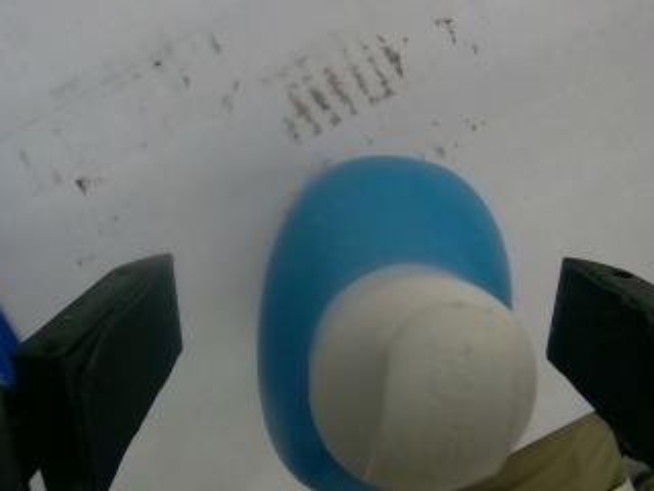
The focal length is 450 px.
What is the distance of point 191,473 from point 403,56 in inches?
10.54

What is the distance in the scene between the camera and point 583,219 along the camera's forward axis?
0.26 m

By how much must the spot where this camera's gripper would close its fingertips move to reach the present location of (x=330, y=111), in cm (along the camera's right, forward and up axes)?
(-0.6, 12.6, 8.0)

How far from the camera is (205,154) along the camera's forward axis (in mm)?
238

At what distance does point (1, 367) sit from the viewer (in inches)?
8.83

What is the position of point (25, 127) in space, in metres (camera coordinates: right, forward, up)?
(-0.160, 0.230, 0.062)

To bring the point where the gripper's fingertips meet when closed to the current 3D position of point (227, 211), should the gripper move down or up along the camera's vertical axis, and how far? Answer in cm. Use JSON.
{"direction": "up", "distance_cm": 2.6}

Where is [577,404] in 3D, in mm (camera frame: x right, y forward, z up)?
(153, 272, -97)

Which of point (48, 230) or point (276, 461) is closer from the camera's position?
point (48, 230)

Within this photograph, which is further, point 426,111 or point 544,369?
point 544,369

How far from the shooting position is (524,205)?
9.96 inches

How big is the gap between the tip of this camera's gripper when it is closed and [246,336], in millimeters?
155

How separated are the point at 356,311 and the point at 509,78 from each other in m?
0.23

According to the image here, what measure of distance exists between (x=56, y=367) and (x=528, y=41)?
0.27m

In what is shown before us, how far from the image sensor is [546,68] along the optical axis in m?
0.24

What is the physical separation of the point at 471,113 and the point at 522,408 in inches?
8.48

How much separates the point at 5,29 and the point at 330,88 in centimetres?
17.0

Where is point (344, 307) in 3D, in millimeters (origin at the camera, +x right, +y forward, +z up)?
(3, 66, -9)

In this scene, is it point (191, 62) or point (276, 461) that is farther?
point (276, 461)

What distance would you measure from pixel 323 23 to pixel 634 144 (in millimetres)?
187

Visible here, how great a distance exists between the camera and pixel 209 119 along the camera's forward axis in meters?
0.24

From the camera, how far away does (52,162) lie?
0.23m

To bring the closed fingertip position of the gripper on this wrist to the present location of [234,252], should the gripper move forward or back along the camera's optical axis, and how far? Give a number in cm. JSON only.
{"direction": "forward", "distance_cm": 13.2}

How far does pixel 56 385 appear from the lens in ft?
0.20

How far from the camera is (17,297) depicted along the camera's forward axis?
241 millimetres
